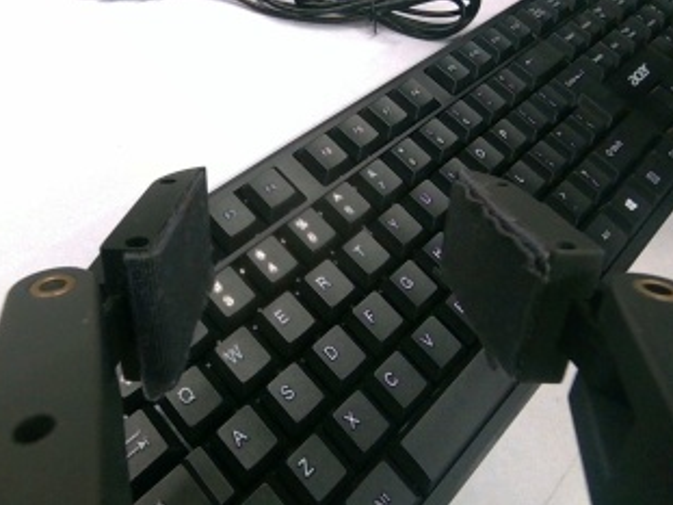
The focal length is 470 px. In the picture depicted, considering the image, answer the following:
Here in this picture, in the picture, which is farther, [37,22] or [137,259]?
[37,22]

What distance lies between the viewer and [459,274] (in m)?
0.108

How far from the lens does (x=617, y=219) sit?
20.7cm

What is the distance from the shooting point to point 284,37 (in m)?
0.248

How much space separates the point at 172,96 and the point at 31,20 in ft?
0.277

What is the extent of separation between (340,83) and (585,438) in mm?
203

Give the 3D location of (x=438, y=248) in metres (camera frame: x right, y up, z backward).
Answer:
(0.037, 0.002, -0.178)

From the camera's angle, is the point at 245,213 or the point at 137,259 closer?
the point at 137,259

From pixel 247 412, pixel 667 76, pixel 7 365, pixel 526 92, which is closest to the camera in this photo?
pixel 7 365

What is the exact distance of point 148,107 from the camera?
0.669ft

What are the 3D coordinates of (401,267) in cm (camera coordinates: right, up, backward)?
(2.3, -0.5, -17.0)

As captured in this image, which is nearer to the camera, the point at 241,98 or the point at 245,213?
the point at 245,213

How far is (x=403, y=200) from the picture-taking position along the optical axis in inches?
7.34

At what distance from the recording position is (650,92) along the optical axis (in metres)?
0.262

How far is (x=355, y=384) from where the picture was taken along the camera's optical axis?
0.151m

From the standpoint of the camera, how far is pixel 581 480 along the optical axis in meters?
0.170

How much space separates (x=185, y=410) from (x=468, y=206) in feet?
0.310

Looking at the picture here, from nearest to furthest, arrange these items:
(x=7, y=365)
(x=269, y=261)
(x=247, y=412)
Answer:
(x=7, y=365) → (x=247, y=412) → (x=269, y=261)

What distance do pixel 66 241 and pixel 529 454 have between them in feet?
0.598

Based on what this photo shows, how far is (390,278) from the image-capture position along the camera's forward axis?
166mm

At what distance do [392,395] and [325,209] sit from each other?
0.231 feet

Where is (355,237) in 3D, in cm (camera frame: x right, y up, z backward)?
(0.7, 0.6, -17.1)

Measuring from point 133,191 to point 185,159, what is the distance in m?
0.027
